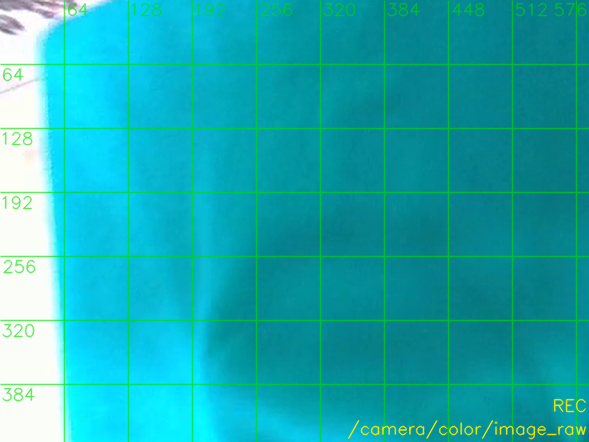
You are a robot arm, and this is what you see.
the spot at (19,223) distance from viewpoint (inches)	12.4
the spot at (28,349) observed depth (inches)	11.5
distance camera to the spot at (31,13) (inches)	11.1
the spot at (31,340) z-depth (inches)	11.5
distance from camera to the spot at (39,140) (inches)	12.9
